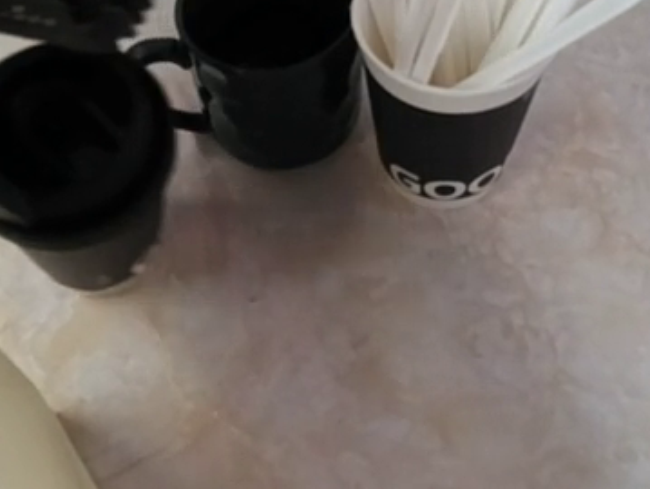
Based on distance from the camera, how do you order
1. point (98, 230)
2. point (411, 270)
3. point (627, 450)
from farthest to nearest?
1. point (411, 270)
2. point (627, 450)
3. point (98, 230)

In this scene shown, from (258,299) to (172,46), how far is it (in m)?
0.127

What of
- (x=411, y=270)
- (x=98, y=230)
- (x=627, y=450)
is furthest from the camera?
(x=411, y=270)

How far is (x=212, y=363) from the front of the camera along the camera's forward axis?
42.5cm

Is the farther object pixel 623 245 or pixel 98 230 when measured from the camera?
pixel 623 245

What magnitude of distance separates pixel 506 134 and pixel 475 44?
4.3 centimetres

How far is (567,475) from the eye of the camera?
0.391 meters

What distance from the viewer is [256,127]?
17.29 inches

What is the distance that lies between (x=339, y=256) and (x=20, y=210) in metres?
0.174

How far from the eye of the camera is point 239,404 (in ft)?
1.360

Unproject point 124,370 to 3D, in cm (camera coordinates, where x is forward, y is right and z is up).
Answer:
(42.5, -9.4, -5.9)

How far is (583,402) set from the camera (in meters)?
0.407

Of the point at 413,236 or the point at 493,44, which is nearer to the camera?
the point at 493,44

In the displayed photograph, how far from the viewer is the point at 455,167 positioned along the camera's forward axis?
419mm

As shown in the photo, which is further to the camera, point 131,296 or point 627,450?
point 131,296

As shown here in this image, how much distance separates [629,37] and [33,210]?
0.351 metres

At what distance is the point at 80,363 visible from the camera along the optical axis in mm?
428

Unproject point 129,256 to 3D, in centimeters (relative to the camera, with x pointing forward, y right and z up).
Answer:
(37.8, -8.1, -0.5)

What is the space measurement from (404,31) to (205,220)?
14.3 cm

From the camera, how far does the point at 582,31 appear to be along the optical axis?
307 millimetres

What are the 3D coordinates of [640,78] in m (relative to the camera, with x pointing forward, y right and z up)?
(0.495, 0.175, 0.091)

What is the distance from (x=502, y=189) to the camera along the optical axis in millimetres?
464

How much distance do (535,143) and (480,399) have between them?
14.5 cm
